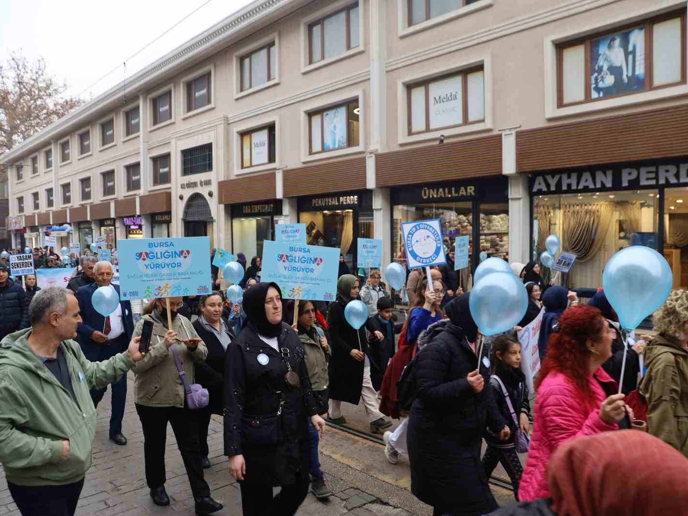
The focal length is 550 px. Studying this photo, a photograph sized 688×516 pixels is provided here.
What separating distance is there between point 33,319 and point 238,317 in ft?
18.3

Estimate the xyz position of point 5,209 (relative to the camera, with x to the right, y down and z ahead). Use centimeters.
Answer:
(-3962, -570, 6452)

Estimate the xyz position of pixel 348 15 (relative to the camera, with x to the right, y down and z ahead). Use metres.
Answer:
(0.15, -7.66, 17.41)

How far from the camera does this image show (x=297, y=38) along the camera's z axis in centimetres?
1909

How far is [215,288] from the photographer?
17674 mm

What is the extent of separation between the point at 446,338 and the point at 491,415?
752 millimetres

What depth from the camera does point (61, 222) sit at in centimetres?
3785

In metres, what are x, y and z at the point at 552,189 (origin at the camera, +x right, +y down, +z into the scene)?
(4.96, -1.64, 13.08)

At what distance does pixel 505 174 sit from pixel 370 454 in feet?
31.3

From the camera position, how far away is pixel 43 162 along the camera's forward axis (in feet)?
135

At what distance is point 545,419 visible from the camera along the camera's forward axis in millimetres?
2753

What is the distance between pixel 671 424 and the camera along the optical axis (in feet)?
11.1

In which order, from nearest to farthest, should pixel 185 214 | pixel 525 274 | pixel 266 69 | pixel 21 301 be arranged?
1. pixel 21 301
2. pixel 525 274
3. pixel 266 69
4. pixel 185 214

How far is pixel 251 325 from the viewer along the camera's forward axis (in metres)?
3.67

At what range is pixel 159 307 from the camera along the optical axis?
475 centimetres

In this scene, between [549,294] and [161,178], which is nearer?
[549,294]

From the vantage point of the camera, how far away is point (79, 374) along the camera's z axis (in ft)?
10.6

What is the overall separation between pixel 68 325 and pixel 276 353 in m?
1.23

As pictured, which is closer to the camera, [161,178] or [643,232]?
[643,232]

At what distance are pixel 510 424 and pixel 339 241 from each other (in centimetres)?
1456

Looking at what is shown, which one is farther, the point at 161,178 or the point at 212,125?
the point at 161,178

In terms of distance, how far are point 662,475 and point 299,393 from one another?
2662 millimetres

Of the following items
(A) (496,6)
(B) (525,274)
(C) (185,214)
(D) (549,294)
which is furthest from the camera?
(C) (185,214)
